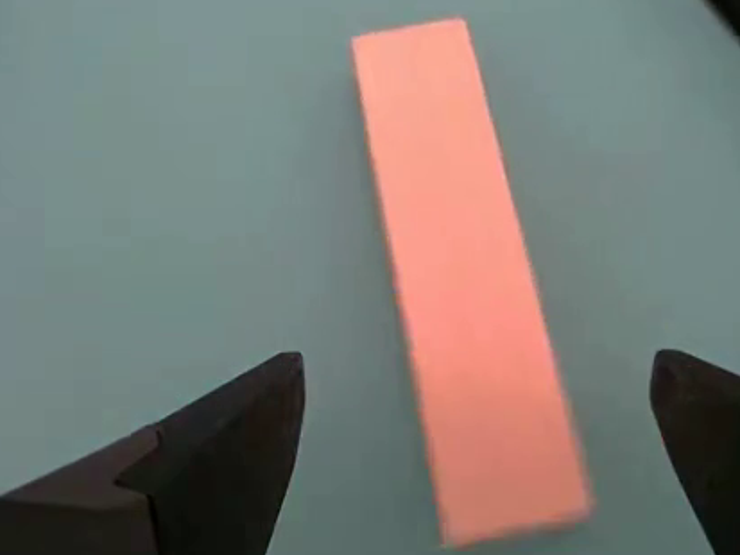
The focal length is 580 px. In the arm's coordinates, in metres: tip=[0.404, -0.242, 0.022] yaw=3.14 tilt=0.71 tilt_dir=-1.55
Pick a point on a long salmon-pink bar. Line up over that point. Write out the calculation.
Long salmon-pink bar: pixel (472, 273)
Going straight down, the gripper lands at: (471, 385)
Error right in the image ≈ 0.001 m
Error up in the image ≈ 0.025 m
Image right, in the arm's axes = (cos(yaw), sin(yaw)) = (cos(3.14), sin(3.14)) = (-1.000, 0.002)
Image up, in the arm's axes = (-sin(yaw), cos(yaw)) = (-0.002, -1.000)
Move = error right * image right + error up * image up = 0.001 * (-1.000, 0.002) + 0.025 * (-0.002, -1.000) = (-0.001, -0.025) m
New position = tip + move = (0.404, -0.242) + (-0.001, -0.025) = (0.403, -0.267) m
Length of the move = sqrt((-0.001)^2 + (-0.025)^2) = 0.025 m
Lined up before the move (within 0.02 m)? 0.025 >= 0.02, so no
